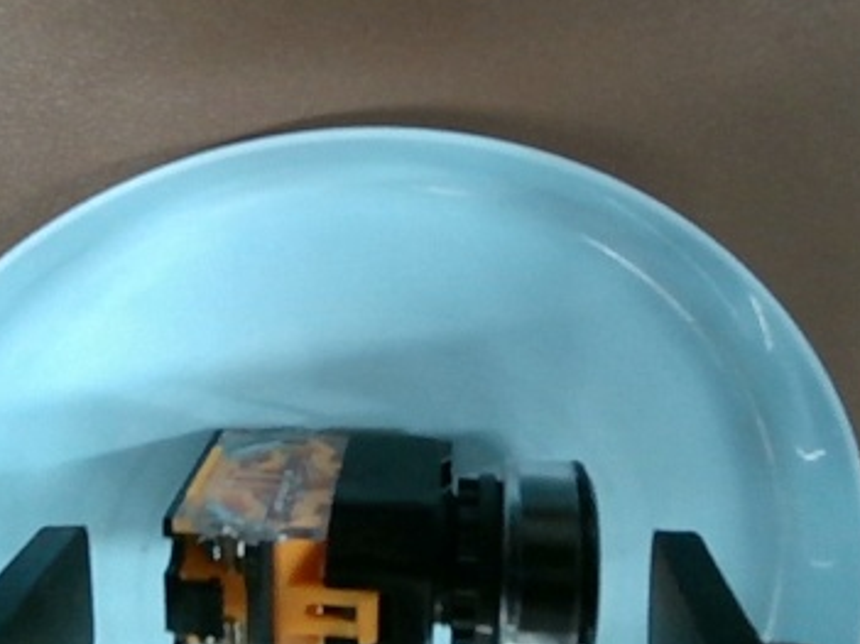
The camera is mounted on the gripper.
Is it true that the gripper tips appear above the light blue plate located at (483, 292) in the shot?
No

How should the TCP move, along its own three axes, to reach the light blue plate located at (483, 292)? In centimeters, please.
Right by 2 cm, then up by 5 cm, then forward by 1 cm

